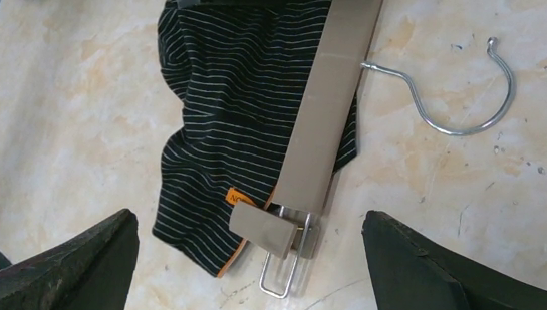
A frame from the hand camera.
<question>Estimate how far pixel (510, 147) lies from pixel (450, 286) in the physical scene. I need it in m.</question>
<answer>around 0.15 metres</answer>
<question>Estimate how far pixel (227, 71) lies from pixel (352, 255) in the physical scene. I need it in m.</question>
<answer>around 0.14 metres</answer>
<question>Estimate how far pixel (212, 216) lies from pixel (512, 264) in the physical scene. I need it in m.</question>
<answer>around 0.17 metres</answer>
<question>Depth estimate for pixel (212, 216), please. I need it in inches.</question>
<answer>around 11 inches</answer>
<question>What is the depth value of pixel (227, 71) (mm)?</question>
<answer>around 293 millimetres</answer>
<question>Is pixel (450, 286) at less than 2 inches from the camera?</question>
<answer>no</answer>
